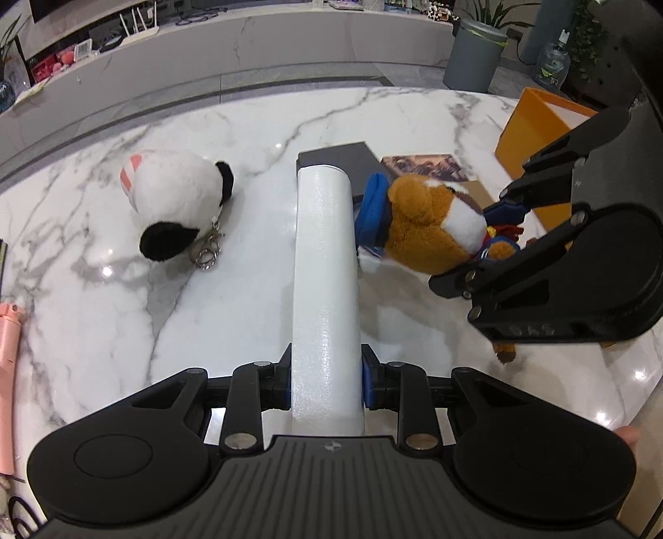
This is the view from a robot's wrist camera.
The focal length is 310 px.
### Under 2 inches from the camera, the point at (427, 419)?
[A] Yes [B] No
[B]

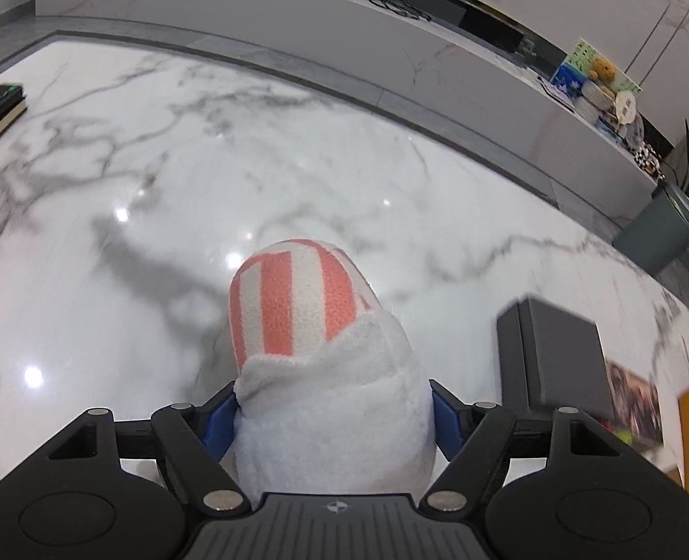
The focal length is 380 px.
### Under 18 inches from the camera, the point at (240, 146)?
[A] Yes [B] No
[A]

